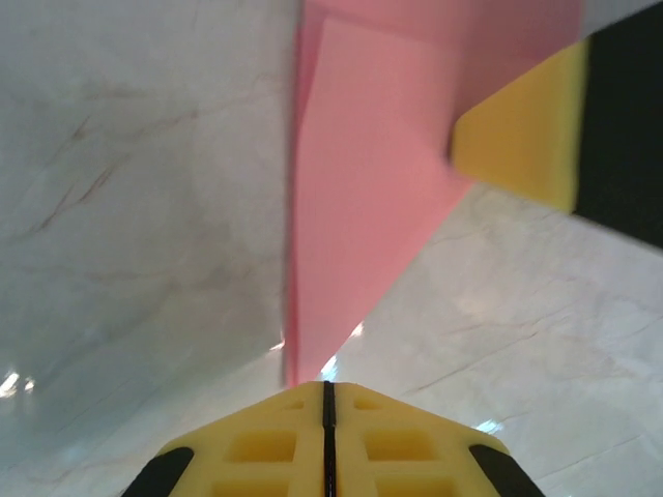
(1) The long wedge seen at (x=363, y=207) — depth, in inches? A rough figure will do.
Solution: 4 in
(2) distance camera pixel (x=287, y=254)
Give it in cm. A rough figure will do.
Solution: 10 cm
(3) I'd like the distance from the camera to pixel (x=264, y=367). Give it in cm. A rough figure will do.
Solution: 11 cm
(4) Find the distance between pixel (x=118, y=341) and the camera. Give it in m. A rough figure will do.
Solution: 0.09 m
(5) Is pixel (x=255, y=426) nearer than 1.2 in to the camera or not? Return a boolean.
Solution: false
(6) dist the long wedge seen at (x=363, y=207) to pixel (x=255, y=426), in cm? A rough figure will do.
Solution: 6 cm
